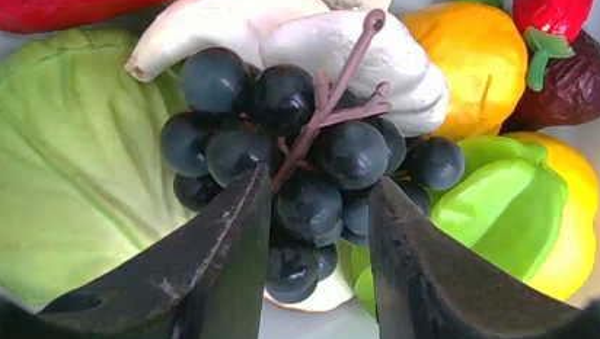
Input: I'd like to know the distance between the point at 471,73 and the point at 166,154. I need it in centimetres.
Output: 11.5 cm
Input: From where this photo was taken, how far away is the point at 471,73 in centimetres?
Output: 22.5 cm
Input: the point at 268,9 further than 10 cm from cam
Yes or no?
Output: yes
Input: What's the range from the camera to the point at 166,154 in centimetres?
Output: 17.5 cm
